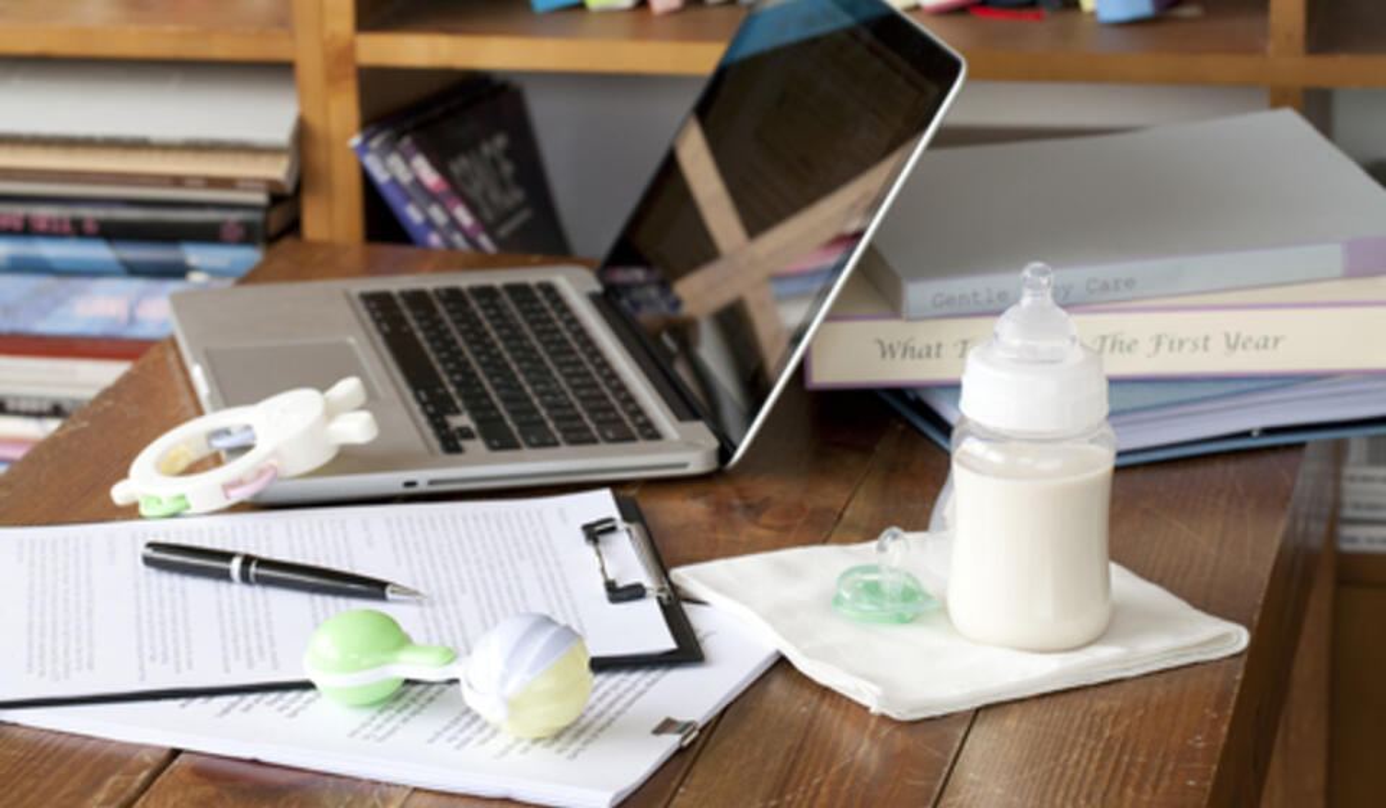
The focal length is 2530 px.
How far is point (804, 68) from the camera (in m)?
1.350
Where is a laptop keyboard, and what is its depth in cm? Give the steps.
Pixel: (504, 368)
Edges: (363, 305), (660, 435)
Apparent size = √((660 − 363)² + (435 − 305)²) = 324 px
Physical size ≈ 16.8 cm
Depth = focal length × physical size ÷ apparent size = 2530 × 16.8 ÷ 324 = 131.2 cm
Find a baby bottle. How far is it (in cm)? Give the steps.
Pixel: (1031, 484)
Edges: (1028, 648), (1037, 264)
Apparent size = √((1037 − 1028)² + (648 − 264)²) = 384 px
Physical size ≈ 15.3 cm
Depth = focal length × physical size ÷ apparent size = 2530 × 15.3 ÷ 384 = 100.8 cm
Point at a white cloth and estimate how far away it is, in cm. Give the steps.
Pixel: (931, 641)
Edges: (672, 576), (1239, 650)
Apparent size = √((1239 − 672)² + (650 − 576)²) = 572 px
Physical size ≈ 23.5 cm
Depth = focal length × physical size ÷ apparent size = 2530 × 23.5 ÷ 572 = 103.9 cm
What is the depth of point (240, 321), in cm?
138.2
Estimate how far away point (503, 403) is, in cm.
126.5
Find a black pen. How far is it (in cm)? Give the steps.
Pixel: (270, 573)
Edges: (140, 553), (420, 596)
Apparent size = √((420 − 140)² + (596 − 553)²) = 283 px
Physical size ≈ 12.0 cm
Depth = focal length × physical size ÷ apparent size = 2530 × 12.0 ÷ 283 = 107.3 cm
